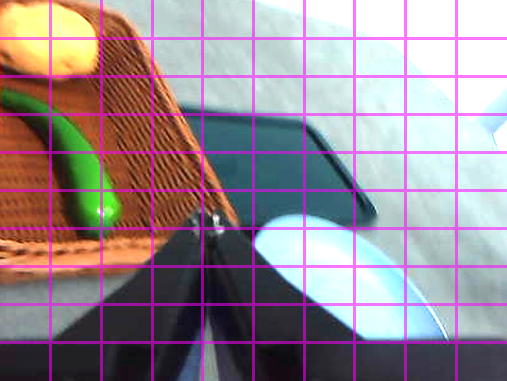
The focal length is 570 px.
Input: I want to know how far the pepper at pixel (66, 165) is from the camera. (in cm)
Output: ~40.2cm
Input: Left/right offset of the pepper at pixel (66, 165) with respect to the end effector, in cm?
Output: 9.9cm to the left
